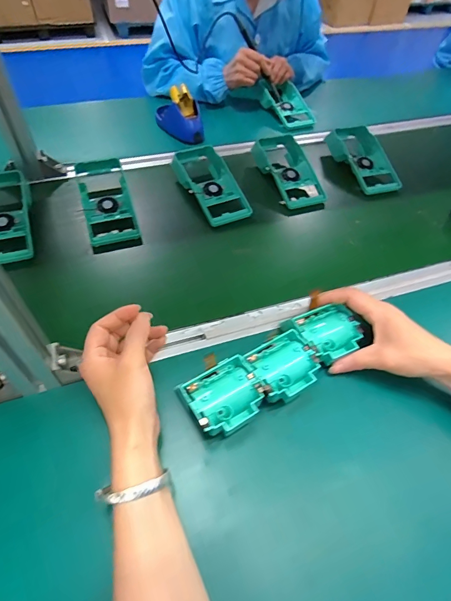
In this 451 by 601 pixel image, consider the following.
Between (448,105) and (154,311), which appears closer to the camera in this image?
(154,311)

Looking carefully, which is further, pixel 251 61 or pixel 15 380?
pixel 251 61

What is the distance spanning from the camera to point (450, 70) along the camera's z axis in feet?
4.15

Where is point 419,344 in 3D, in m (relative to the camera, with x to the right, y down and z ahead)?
(0.208, 0.047, 0.382)

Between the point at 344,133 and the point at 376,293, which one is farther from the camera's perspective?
the point at 344,133

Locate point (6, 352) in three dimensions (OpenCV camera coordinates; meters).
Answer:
(-0.203, 0.048, 0.331)

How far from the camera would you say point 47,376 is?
380 millimetres

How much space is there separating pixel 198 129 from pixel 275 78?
29.3 centimetres

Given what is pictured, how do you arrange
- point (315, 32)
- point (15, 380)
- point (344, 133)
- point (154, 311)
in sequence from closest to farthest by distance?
point (15, 380) < point (154, 311) < point (344, 133) < point (315, 32)

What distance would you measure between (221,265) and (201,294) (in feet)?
0.19

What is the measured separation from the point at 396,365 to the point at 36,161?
662mm

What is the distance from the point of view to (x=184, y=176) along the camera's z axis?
636mm

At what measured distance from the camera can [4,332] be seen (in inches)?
12.27

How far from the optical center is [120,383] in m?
0.33

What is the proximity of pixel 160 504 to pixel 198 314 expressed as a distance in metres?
0.33

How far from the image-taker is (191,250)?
59.6 cm

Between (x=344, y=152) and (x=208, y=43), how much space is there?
0.48 meters

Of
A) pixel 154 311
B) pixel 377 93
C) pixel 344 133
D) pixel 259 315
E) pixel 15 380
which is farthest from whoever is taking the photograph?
pixel 377 93

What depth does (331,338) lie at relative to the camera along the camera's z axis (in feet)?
1.37

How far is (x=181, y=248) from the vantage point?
59.8cm

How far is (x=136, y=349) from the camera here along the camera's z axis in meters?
0.34

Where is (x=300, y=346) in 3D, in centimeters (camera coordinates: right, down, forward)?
(8.5, 5.2, 40.5)

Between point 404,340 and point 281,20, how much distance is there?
94.7cm
